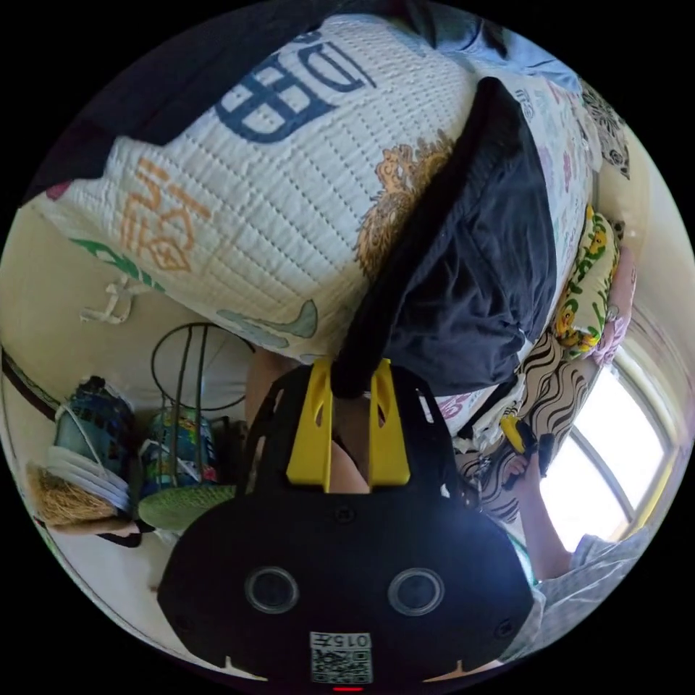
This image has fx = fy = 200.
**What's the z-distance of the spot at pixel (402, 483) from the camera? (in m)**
0.059 metres

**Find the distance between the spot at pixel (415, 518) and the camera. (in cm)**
4.3 centimetres

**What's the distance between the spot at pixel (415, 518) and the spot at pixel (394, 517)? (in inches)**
0.2 inches

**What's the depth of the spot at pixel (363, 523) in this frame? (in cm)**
4.3 centimetres

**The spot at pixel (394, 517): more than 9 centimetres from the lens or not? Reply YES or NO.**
NO

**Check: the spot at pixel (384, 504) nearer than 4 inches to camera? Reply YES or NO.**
YES

